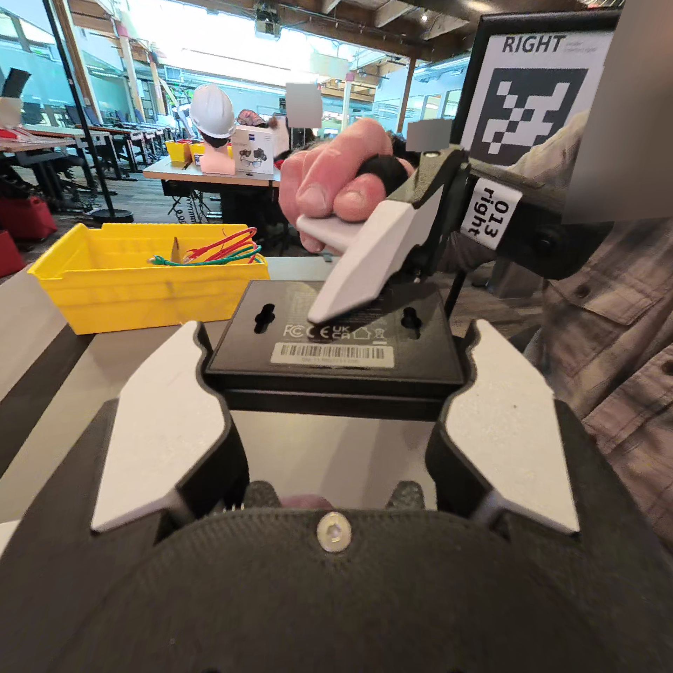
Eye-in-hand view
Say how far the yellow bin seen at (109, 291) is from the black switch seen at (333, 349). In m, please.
approximately 0.422 m
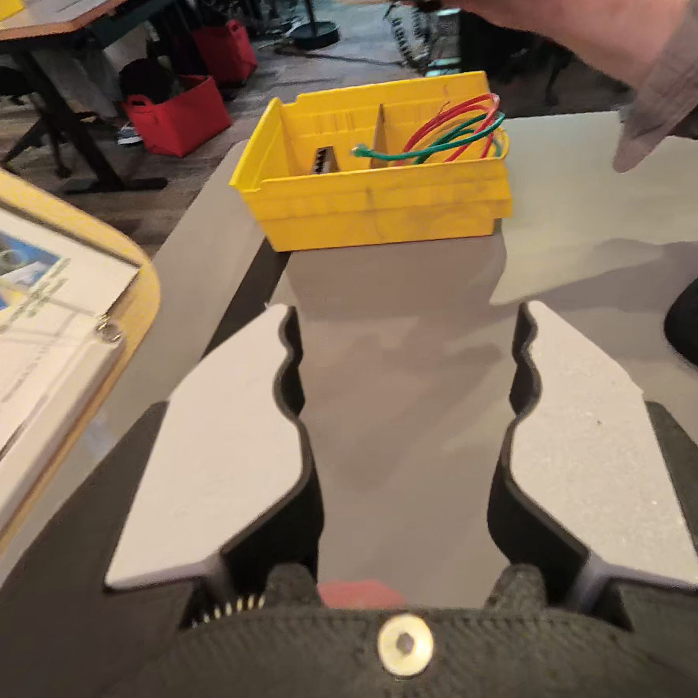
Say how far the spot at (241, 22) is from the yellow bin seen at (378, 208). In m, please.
approximately 3.478 m
